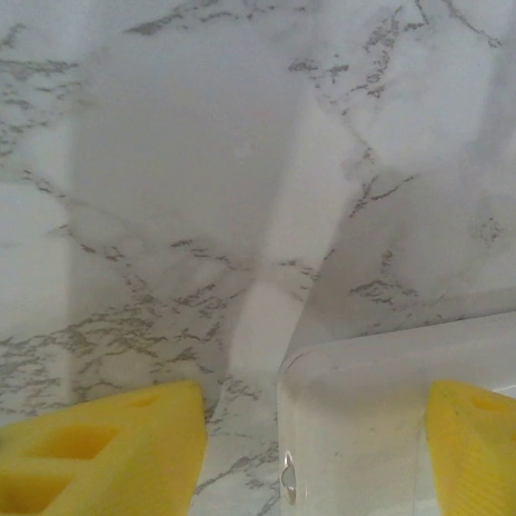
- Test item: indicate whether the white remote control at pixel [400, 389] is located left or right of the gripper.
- right
